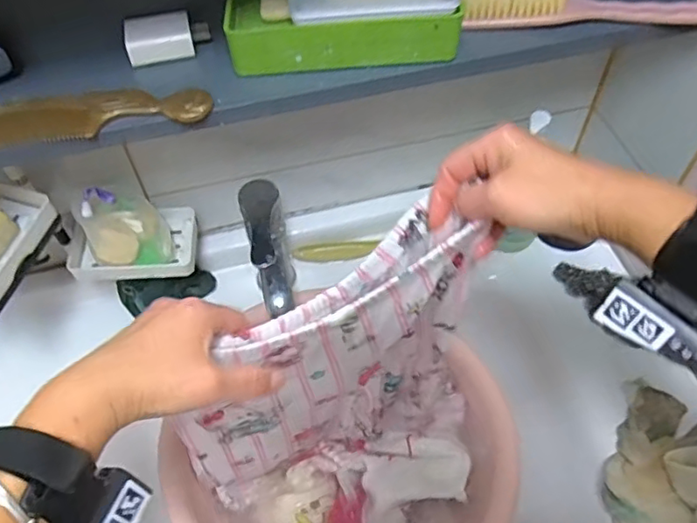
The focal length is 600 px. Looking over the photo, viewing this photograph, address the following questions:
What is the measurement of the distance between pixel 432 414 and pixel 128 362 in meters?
0.41

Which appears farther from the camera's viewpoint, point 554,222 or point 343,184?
point 343,184

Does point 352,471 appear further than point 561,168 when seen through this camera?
Yes

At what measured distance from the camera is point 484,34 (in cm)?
47.6

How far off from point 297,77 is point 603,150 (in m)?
0.40

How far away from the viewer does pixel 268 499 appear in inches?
24.23

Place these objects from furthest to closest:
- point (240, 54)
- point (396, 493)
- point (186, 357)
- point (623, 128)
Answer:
point (623, 128), point (396, 493), point (240, 54), point (186, 357)

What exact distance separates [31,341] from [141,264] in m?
0.20

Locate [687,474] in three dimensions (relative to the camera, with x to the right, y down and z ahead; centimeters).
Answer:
(30.6, 19.3, 56.1)

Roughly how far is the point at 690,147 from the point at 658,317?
12.57 inches

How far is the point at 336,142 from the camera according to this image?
0.71m

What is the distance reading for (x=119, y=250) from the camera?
58.9 cm

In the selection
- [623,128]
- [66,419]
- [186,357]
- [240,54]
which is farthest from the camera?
[623,128]

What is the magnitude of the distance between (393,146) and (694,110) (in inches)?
11.86

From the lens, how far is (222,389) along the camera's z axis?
347 millimetres

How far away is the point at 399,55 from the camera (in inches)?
18.18

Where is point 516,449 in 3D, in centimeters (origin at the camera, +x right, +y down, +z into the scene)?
(16.8, 18.9, 61.1)

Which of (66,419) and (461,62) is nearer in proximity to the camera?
(66,419)

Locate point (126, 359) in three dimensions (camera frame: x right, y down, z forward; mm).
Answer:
(-126, 56, 332)

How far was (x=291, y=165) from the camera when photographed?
71.1cm

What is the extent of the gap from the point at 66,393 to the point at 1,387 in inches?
16.42

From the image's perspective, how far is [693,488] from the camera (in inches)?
21.76

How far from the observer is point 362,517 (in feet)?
1.96
